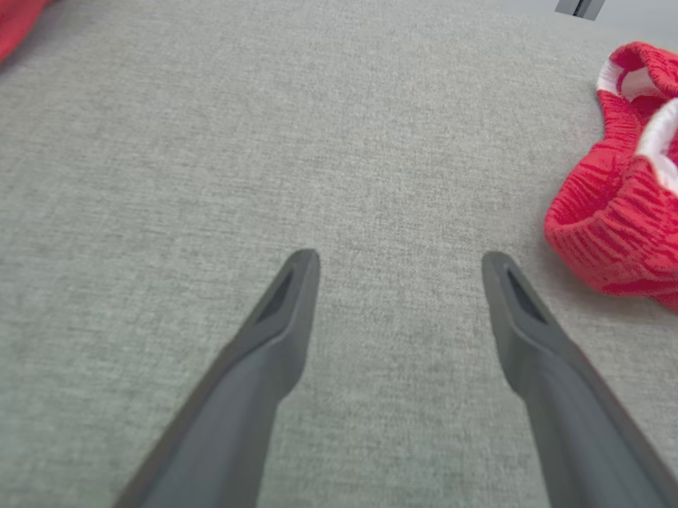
- which one is more distant the waistband at (620, 226) or the surface at (2, 174)
Options: the surface at (2, 174) | the waistband at (620, 226)
- the surface at (2, 174)
- Estimate the true distance between the surface at (342, 343) and the waistband at (620, 226).
Options: 84 millimetres | 44 millimetres | 23 millimetres
- 84 millimetres
- Depth to the surface at (70, 349), please.
Options: 38 millimetres | 213 millimetres | 120 millimetres | 68 millimetres
- 120 millimetres
- Report the depth value at the surface at (474, 253).
Options: 78 millimetres | 43 millimetres | 140 millimetres | 254 millimetres
- 140 millimetres
- How far off is the surface at (475, 301) from whoever took this picture?
Options: 130 millimetres | 72 millimetres
- 130 millimetres
- The surface at (43, 504) is how far from the camera?
Options: 102 millimetres | 64 millimetres | 41 millimetres | 26 millimetres
- 102 millimetres
- What's the camera depth reading for the surface at (391, 441)?
Options: 109 millimetres | 207 millimetres
- 109 millimetres
